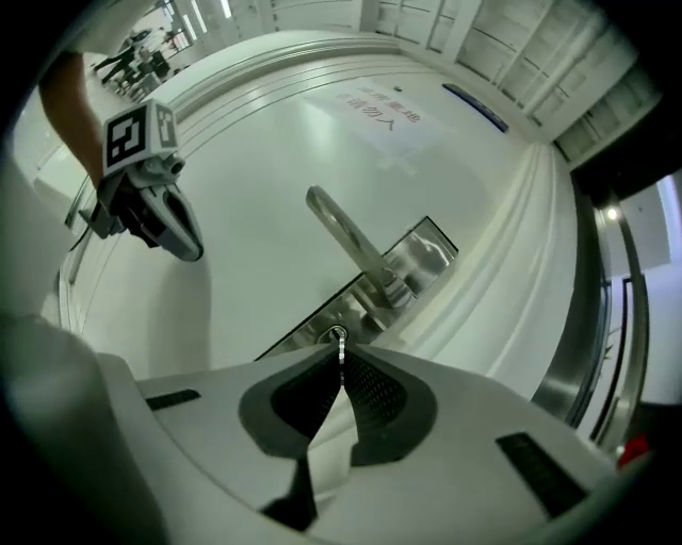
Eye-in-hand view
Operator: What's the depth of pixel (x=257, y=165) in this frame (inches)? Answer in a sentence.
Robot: From where the picture was taken, pixel (x=257, y=165) is about 8.8 inches away.
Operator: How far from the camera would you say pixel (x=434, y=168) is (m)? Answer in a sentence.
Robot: The camera sees pixel (x=434, y=168) at a depth of 0.233 metres.
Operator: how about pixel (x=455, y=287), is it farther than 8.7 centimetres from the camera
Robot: yes
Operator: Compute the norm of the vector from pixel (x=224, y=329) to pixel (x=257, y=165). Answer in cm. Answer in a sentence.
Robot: The Euclidean distance from pixel (x=224, y=329) to pixel (x=257, y=165) measures 25.6 centimetres.
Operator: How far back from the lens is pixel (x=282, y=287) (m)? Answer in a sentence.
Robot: Along the camera's viewing axis, pixel (x=282, y=287) is 0.191 metres out.
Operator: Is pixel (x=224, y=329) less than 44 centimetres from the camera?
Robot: yes
